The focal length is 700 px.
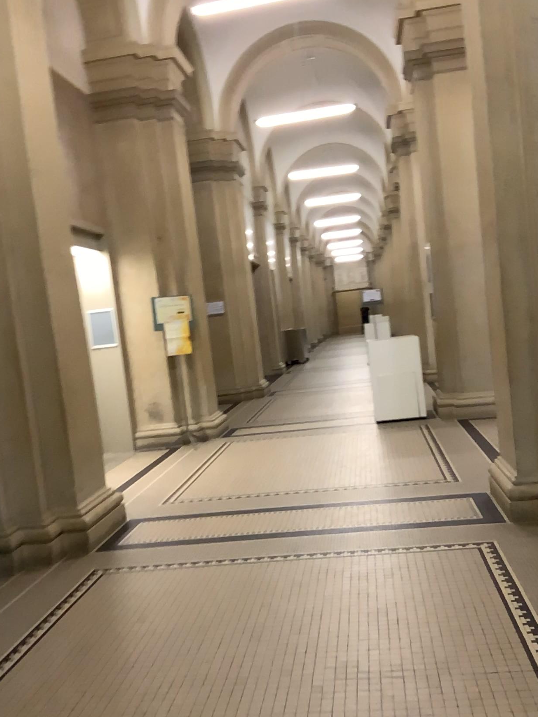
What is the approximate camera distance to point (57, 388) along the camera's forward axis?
479cm

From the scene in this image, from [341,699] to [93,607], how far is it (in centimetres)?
165

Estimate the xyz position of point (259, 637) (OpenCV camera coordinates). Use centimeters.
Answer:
(-4, 125, 311)

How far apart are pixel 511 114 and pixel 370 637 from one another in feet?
10.0

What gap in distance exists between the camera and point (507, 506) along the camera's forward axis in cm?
431

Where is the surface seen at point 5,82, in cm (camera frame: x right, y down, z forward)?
(-171, -179, 463)

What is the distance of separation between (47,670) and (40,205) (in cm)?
293

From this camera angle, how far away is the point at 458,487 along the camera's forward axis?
4.95 metres

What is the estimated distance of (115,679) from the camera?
289 cm

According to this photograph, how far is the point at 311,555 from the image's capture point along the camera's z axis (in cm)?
410

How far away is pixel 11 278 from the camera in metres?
4.60

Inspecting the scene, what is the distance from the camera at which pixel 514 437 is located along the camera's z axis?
173 inches

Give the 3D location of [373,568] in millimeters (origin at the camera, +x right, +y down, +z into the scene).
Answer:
(569, 1139, 3772)

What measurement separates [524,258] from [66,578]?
10.9 feet

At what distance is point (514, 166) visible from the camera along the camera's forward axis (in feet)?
13.7

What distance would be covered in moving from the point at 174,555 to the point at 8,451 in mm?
1288

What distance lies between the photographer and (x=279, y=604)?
136 inches
